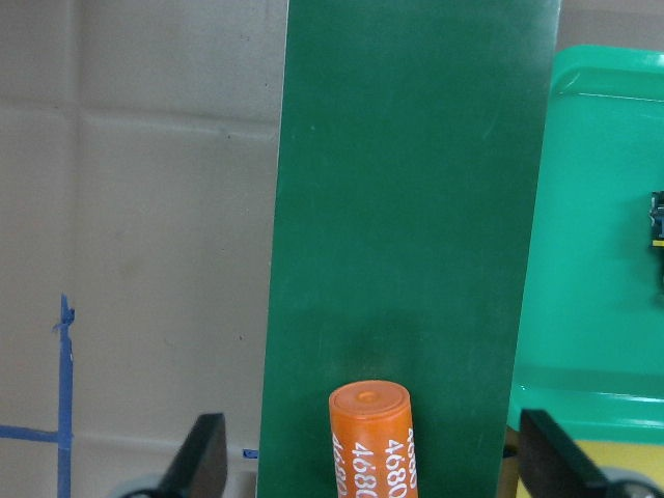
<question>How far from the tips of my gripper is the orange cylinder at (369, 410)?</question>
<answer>0.090 m</answer>
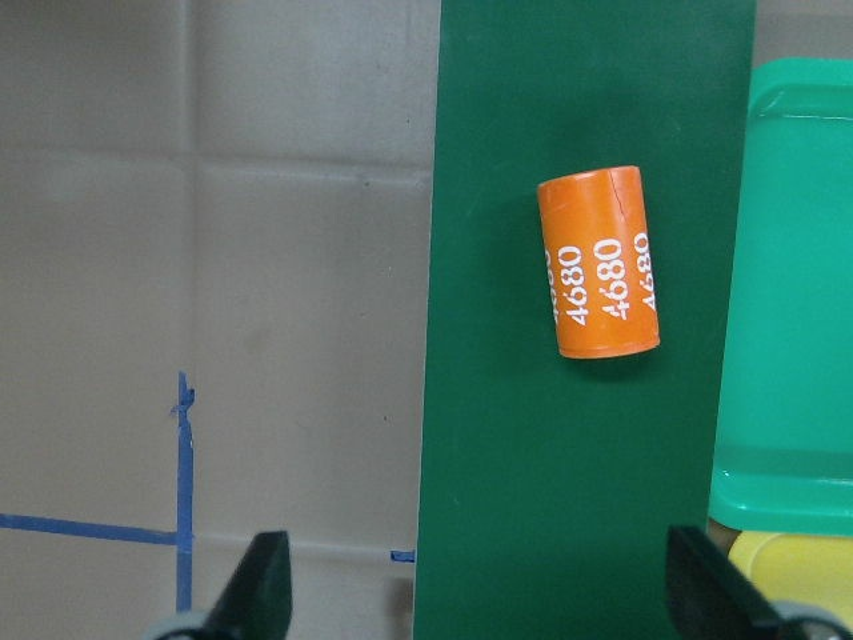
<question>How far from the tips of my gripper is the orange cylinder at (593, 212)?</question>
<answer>0.164 m</answer>
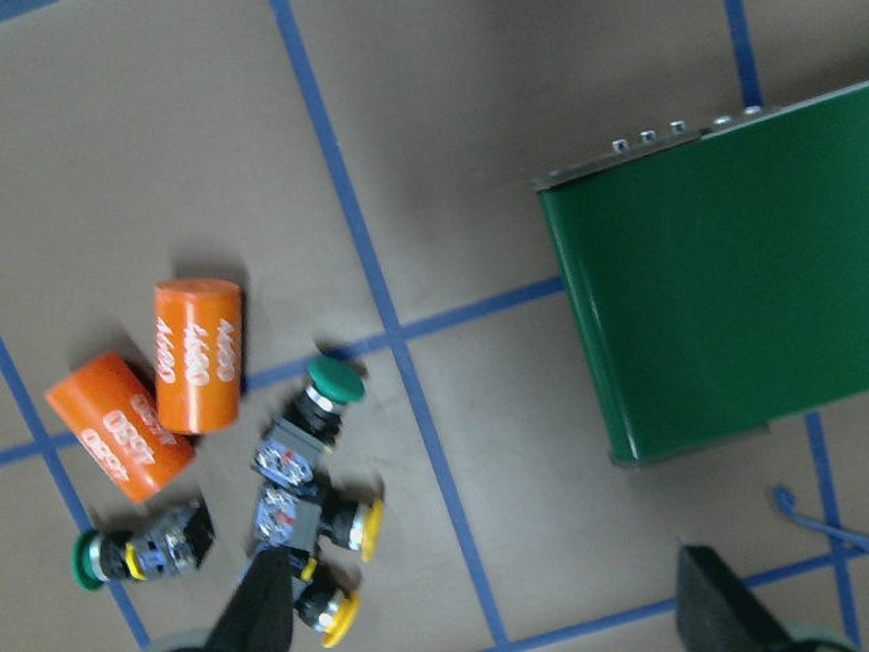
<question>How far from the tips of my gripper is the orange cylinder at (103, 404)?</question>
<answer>0.279 m</answer>
